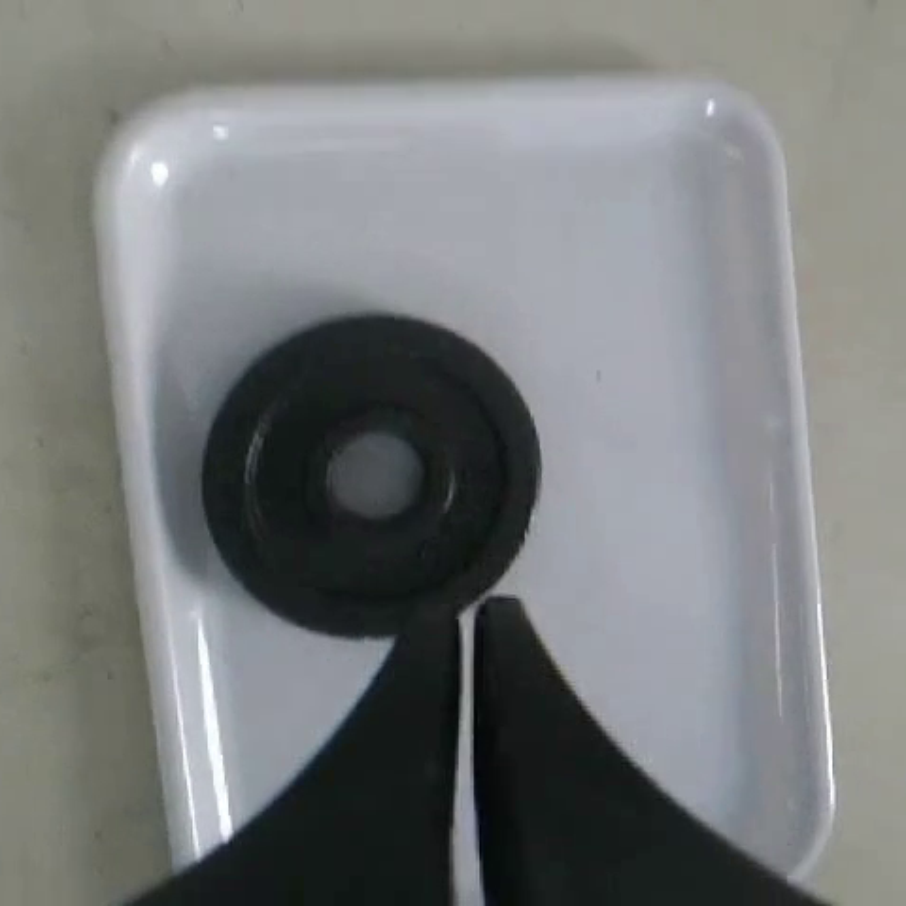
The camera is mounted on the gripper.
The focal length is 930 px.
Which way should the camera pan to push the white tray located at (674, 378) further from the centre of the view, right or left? left
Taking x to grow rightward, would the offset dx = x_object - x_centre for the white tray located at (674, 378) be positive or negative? positive
